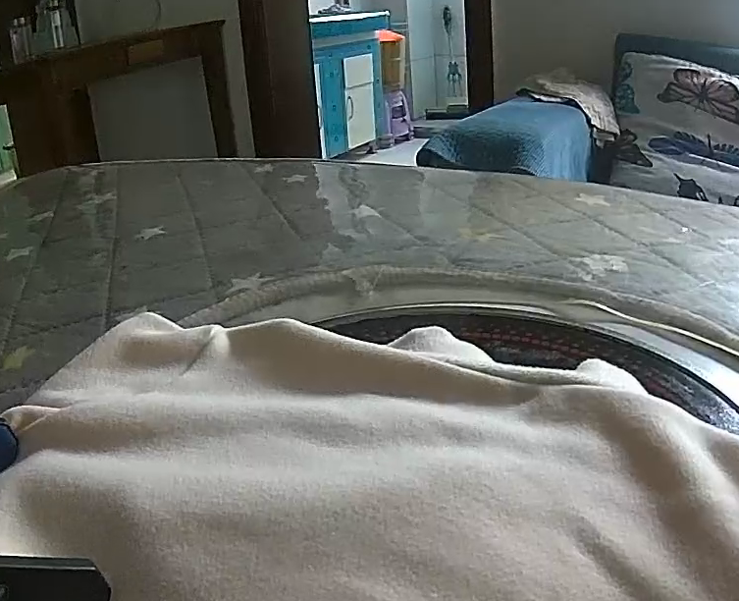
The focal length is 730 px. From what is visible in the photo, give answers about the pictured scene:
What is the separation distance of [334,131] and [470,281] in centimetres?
299.3

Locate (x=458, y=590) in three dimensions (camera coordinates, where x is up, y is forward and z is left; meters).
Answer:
(-0.064, 0.152, -0.020)

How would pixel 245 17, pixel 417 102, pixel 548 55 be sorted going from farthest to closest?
pixel 417 102 → pixel 245 17 → pixel 548 55

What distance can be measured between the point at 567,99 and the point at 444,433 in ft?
4.964

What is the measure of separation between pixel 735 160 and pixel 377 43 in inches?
90.73

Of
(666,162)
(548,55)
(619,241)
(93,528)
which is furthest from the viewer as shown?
(548,55)

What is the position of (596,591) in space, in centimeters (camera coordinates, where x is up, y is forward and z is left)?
(-6.6, 15.3, -5.3)

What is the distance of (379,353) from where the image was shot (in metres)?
0.247

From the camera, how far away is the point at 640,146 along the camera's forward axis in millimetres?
1541

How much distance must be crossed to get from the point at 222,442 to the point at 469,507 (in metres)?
0.077

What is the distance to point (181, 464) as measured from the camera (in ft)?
0.645

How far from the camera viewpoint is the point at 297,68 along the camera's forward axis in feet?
8.238

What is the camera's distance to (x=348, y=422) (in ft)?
0.697

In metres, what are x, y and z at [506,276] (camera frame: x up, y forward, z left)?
(0.013, 0.356, -0.067)

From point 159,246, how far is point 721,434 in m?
0.345

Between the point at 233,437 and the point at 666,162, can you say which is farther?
the point at 666,162

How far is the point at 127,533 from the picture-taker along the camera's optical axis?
6.68 inches

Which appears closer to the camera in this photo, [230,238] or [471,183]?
[230,238]

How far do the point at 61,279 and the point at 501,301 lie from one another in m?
0.254

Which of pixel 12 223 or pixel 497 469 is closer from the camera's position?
pixel 497 469

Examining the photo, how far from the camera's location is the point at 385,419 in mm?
213

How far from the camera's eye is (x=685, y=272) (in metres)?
0.358

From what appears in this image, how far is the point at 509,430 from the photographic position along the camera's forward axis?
205 millimetres
